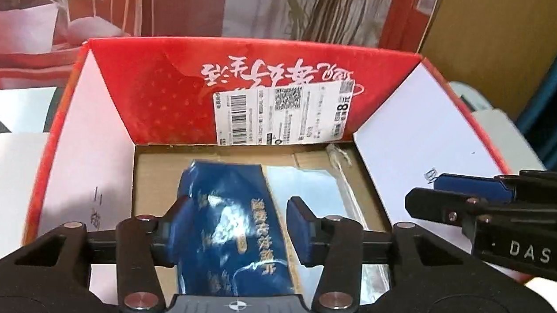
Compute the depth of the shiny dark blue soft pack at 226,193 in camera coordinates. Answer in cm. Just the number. 24.7
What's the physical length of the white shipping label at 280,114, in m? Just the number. 0.133
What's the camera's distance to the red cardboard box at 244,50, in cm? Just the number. 25.8
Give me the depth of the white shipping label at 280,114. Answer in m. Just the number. 0.306
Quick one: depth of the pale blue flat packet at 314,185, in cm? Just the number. 30.3
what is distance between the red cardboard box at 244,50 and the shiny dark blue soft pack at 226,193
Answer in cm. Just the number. 11.2
